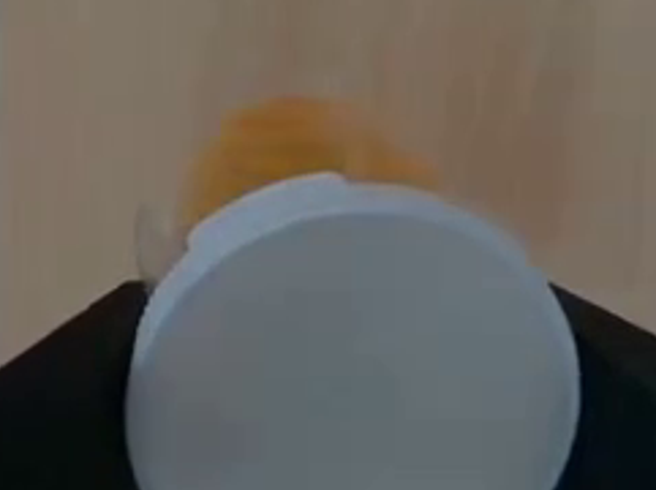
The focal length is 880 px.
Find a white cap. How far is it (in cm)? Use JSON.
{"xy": [352, 401], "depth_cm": 8.2}
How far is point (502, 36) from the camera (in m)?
0.172
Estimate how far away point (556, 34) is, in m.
0.171
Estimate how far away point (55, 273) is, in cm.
19.4
